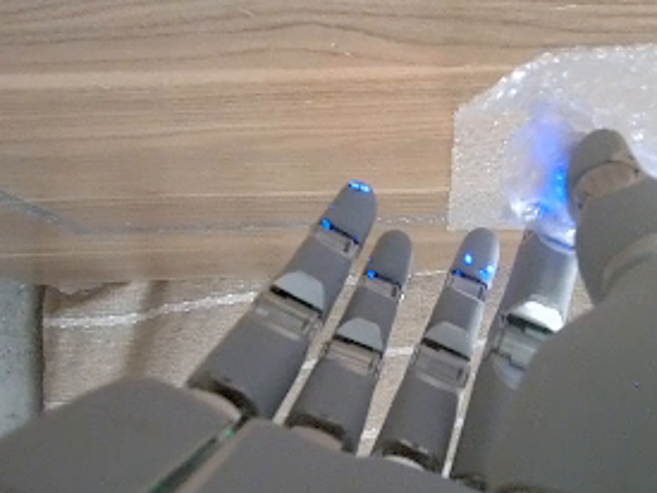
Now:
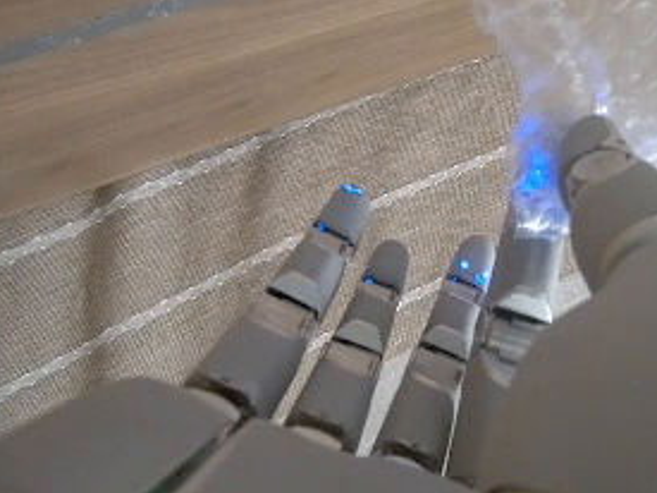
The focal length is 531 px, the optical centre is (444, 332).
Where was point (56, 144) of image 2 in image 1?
[266, 255]
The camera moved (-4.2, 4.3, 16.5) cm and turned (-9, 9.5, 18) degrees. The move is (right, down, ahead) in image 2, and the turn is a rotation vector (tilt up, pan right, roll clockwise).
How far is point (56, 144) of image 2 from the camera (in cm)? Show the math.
In image 1: (266, 255)
Lens distortion: small, but non-square pixels can throw off triangulation
Depth ~ 42.2 cm
